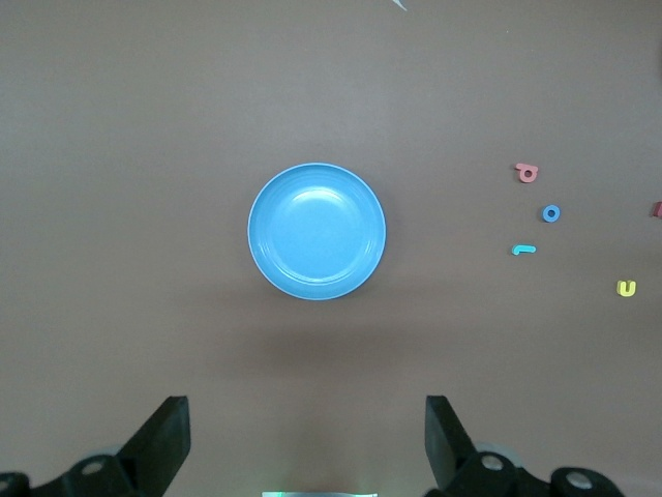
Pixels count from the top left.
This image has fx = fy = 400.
### What's the distance from the claw tips to the blue plate at (316, 220)? Answer in mm. Roughly is fine.
441 millimeters

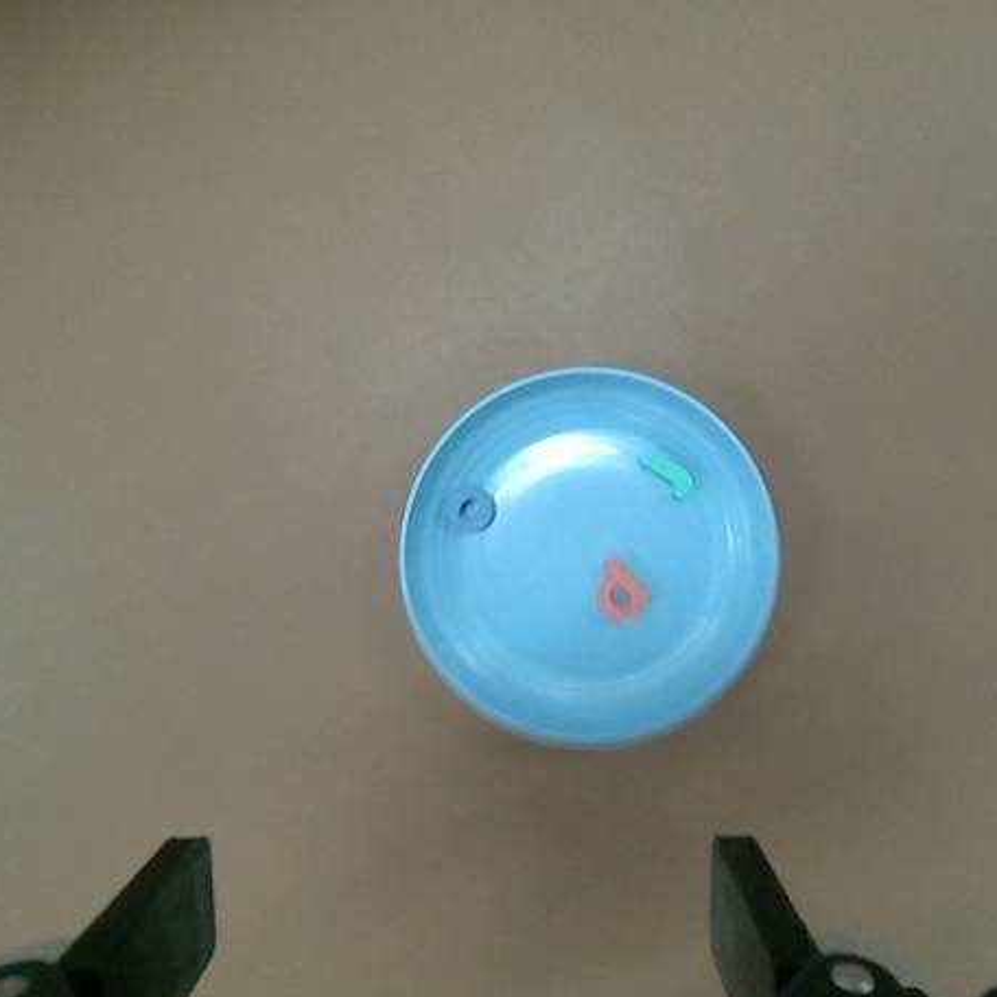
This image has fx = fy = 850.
### What's the distance from the claw tips to the blue plate at (591, 534)? Answer in mm. Roughly is fine.
310 millimeters

